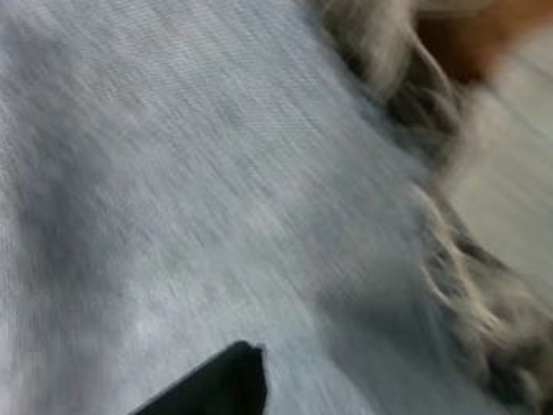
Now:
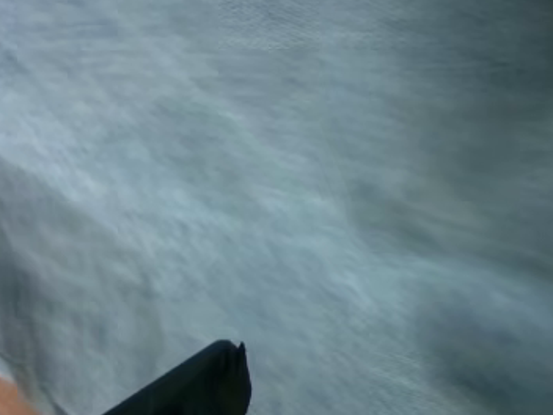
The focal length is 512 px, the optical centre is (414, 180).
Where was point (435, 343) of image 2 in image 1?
out of view
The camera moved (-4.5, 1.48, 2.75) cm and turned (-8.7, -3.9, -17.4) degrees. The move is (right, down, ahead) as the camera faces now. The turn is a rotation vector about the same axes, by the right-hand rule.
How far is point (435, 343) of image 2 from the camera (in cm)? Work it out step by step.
In image 1: out of view, so can't triangulate
Depth ≈ 12.4 cm
